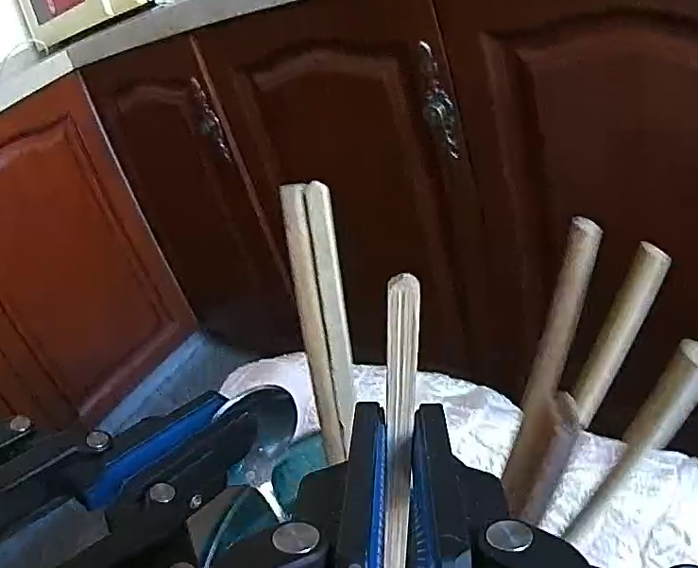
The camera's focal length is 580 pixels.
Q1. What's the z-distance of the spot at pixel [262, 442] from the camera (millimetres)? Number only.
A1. 200

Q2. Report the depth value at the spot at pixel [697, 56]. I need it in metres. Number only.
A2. 0.445

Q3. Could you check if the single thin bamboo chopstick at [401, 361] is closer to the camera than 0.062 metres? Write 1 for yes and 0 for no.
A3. 0

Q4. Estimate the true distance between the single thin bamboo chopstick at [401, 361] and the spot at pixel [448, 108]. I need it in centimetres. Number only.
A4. 57.4

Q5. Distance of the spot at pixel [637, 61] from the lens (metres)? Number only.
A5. 0.486

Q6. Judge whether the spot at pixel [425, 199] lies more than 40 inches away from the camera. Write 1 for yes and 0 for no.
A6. 0

